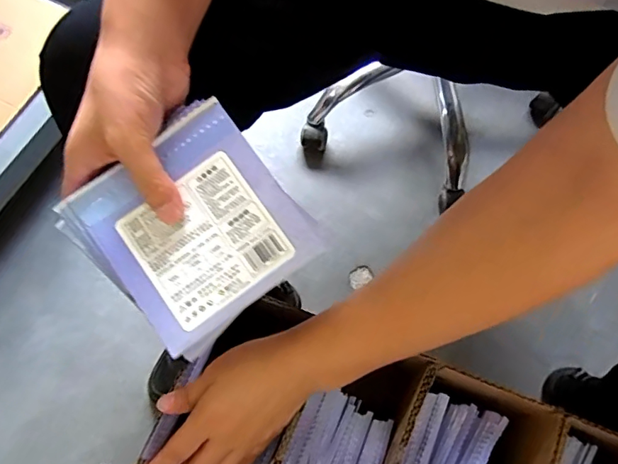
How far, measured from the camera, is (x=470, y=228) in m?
0.32

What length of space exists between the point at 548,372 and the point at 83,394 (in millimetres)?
779

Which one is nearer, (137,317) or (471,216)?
(471,216)

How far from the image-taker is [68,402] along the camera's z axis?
82.9 cm

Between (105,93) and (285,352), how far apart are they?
23.3cm

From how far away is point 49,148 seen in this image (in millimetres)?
889

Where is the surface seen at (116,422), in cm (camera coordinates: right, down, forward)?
(-31.9, 31.6, 81.4)

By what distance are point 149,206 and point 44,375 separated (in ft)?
2.18

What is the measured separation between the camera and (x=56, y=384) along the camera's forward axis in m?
0.84

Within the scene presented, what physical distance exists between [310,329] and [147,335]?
0.56 m

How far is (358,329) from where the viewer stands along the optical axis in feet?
1.19

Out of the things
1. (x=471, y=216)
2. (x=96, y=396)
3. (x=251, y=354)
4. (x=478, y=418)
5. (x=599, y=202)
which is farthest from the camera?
(x=96, y=396)

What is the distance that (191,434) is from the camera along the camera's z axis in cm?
42.2

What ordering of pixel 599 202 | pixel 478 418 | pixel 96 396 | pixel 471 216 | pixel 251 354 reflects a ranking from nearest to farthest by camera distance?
pixel 599 202, pixel 471 216, pixel 251 354, pixel 478 418, pixel 96 396

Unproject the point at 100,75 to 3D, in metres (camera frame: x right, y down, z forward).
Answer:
(-0.141, -0.106, 0.332)

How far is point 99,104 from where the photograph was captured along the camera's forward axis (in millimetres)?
328

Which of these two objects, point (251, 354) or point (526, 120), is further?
point (526, 120)

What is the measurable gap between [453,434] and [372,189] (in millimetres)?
546

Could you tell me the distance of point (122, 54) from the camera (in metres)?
0.32

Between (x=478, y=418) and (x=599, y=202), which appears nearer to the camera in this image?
(x=599, y=202)

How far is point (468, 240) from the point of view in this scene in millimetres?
318

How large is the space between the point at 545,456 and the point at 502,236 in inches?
10.21

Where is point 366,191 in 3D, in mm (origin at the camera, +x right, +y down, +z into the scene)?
(111, -79, 951)
